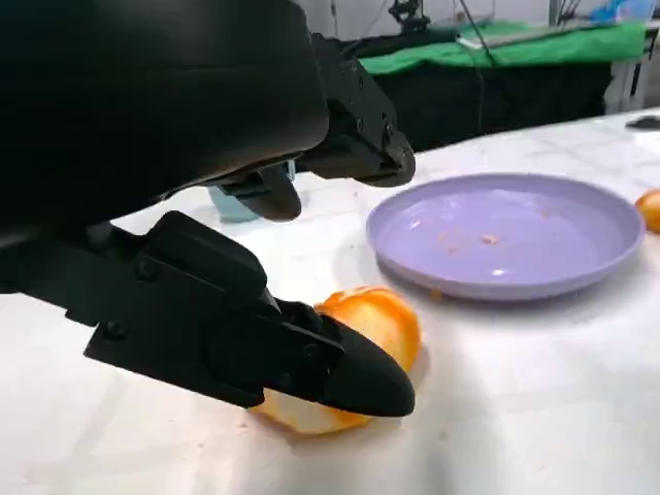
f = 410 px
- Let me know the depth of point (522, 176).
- Looks like 39 cm.
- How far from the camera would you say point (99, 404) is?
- It's roughly 23 cm from the lens.
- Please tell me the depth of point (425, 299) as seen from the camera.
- 28 cm, roughly.
